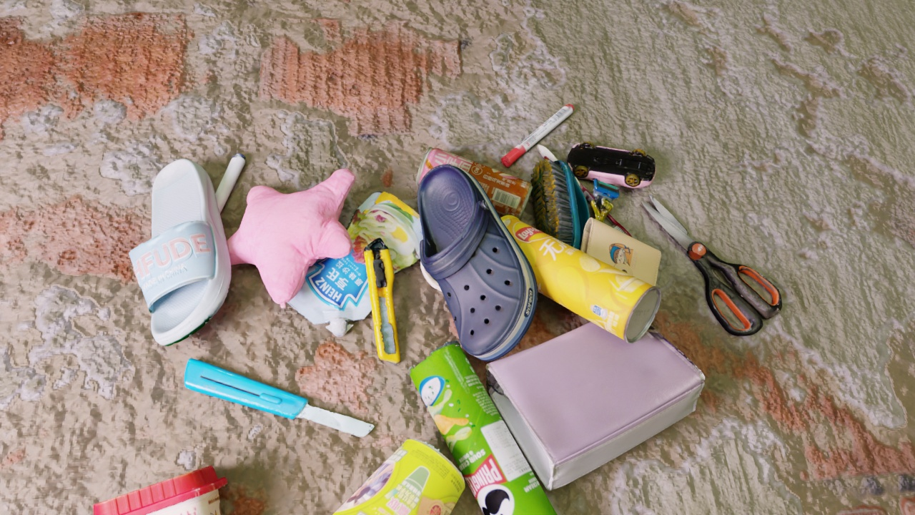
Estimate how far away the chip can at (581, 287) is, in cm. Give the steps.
Edge pixels: (501, 219), (660, 299)
Real size parallel to the image plane: about 21.0 cm
Size in pixels = sqrt((660 - 501)^2 + (299 - 219)^2) = 178 px
Focal length: about 660 px
Depth = focal length * real size / size in pixels = 660 * 21.0 / 178 = 77.9 cm
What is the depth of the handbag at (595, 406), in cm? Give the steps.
Edge pixels: (511, 433), (672, 344)
Real size parallel to the image plane: about 20.8 cm
Size in pixels = sqrt((672 - 511)^2 + (433 - 344)^2) = 184 px
Depth = focal length * real size / size in pixels = 660 * 20.8 / 184 = 74.6 cm
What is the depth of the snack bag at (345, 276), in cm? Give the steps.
Edge pixels: (409, 206), (314, 324)
Real size parallel to the image plane: about 18.9 cm
Size in pixels = sqrt((409 - 314)^2 + (324 - 206)^2) = 151 px
Depth = focal length * real size / size in pixels = 660 * 18.9 / 151 = 82.6 cm
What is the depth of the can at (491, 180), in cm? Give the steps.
Edge pixels: (421, 162), (527, 201)
Real size parallel to the image plane: about 15.0 cm
Size in pixels = sqrt((527 - 421)^2 + (201 - 162)^2) = 113 px
Depth = focal length * real size / size in pixels = 660 * 15.0 / 113 = 87.6 cm
